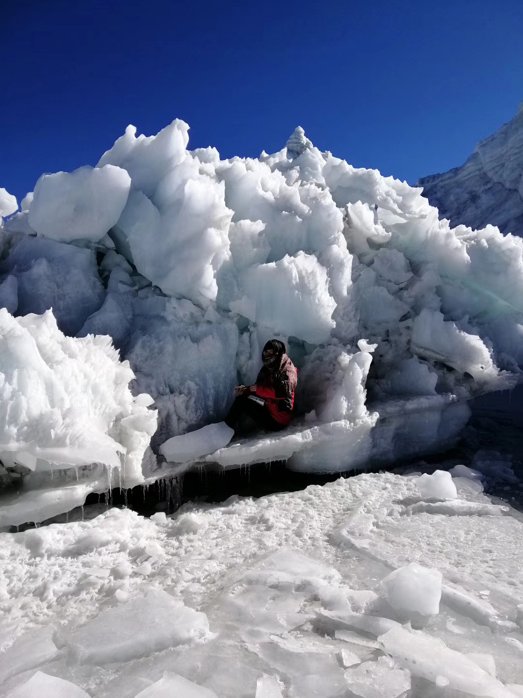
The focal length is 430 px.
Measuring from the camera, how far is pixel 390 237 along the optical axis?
6070mm

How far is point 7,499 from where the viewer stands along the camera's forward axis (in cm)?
312

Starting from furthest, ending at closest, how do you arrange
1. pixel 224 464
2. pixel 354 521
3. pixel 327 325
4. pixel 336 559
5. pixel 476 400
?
pixel 476 400
pixel 327 325
pixel 224 464
pixel 354 521
pixel 336 559

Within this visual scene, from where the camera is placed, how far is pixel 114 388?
11.8ft

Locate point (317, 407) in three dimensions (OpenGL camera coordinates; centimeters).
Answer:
(62, -65, -481)

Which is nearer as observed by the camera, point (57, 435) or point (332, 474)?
point (57, 435)

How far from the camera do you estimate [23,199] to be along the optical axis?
5883 mm

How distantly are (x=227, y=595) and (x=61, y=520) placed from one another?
163cm

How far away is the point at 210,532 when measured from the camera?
3154 millimetres

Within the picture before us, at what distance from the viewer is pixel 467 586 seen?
2.39 m

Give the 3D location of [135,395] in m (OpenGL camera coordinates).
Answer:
(-1.16, -0.43, -3.99)

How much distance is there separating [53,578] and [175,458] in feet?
4.65

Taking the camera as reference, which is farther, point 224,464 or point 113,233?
point 113,233

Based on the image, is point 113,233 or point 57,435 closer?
point 57,435

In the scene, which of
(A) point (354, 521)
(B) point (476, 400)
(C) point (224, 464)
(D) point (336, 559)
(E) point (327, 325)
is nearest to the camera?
(D) point (336, 559)

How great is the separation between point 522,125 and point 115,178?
1987cm

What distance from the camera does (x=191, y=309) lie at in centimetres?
452

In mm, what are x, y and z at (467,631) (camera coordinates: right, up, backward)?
(982, -1347, -2064)

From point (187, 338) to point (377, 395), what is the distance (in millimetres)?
2532

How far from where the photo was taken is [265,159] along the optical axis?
797cm

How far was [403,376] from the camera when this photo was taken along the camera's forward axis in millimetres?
5492

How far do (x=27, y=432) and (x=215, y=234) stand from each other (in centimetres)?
254

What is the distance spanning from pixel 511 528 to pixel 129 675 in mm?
2804
